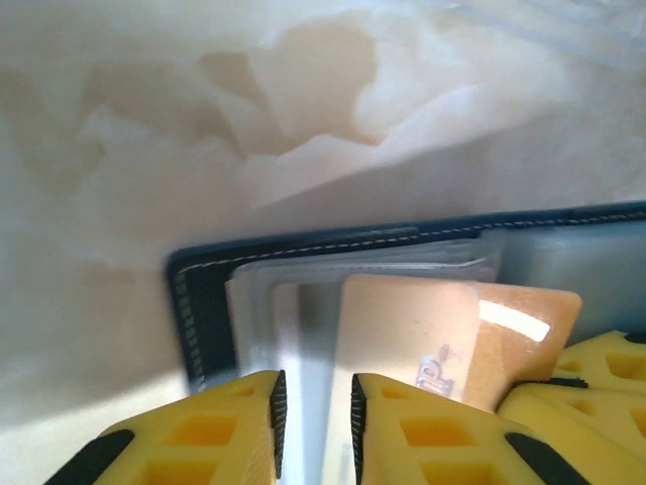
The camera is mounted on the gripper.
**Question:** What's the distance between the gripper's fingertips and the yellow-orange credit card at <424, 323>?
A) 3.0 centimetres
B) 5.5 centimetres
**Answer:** A)

